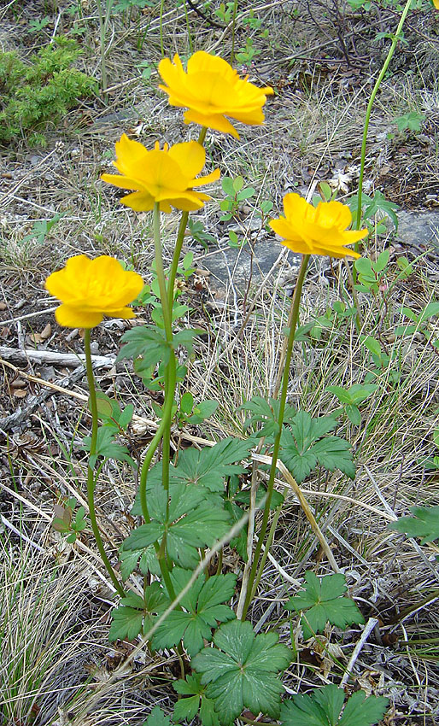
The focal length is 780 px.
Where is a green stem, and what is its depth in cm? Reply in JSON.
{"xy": [166, 408], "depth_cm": 33.7}
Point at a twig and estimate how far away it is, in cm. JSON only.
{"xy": [303, 506], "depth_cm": 43.8}
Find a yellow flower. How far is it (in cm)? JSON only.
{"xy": [160, 175], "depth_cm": 31.2}
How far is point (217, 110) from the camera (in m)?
0.31
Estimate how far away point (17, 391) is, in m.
0.61
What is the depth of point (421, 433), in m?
0.55
